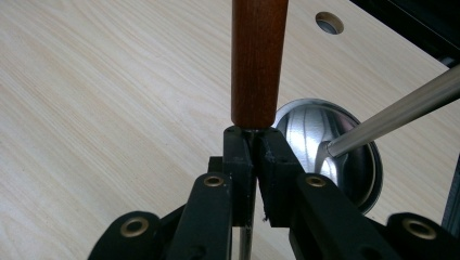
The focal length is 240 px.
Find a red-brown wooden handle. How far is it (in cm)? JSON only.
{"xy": [259, 14], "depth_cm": 7.9}
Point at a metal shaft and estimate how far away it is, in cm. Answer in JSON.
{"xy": [438, 93], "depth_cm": 14.9}
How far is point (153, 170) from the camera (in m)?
0.230
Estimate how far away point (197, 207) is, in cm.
6.2
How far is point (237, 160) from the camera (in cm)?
8.0
